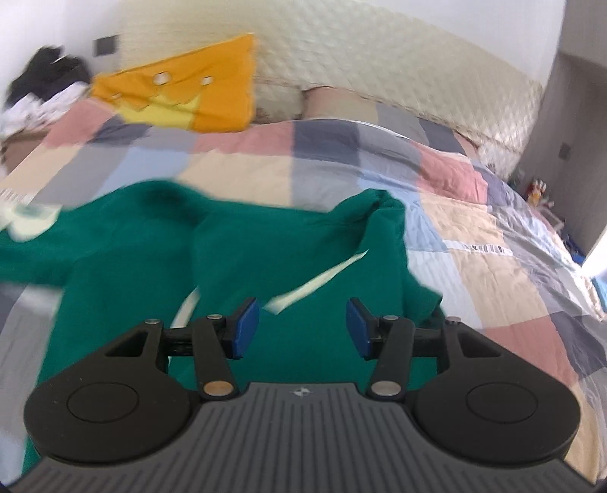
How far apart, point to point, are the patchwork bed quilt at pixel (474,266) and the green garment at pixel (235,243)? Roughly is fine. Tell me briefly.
Roughly 48 cm.

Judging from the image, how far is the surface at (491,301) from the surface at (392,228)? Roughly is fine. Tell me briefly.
Best guess: 29 cm.

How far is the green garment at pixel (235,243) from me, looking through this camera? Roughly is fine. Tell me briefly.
37 cm from the camera.

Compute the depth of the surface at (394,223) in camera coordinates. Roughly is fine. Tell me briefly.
Maybe 38 cm.

